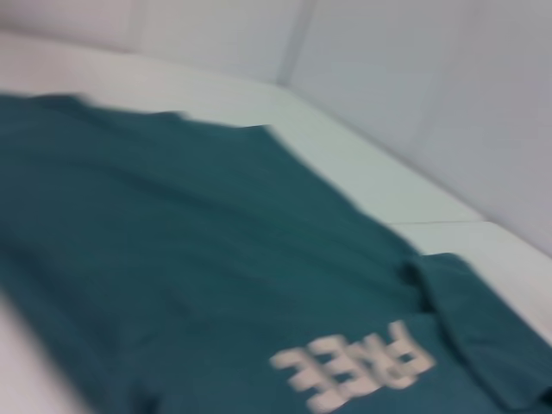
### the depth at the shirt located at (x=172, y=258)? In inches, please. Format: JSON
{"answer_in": 17.0}

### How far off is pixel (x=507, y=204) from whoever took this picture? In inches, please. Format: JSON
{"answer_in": 35.2}

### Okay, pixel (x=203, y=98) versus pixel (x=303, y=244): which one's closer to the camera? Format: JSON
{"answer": "pixel (x=303, y=244)"}

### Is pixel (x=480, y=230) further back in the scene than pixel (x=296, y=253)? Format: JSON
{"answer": true}

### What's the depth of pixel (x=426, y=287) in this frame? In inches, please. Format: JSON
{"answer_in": 20.9}

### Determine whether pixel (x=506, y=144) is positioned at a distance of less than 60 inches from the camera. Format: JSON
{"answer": true}

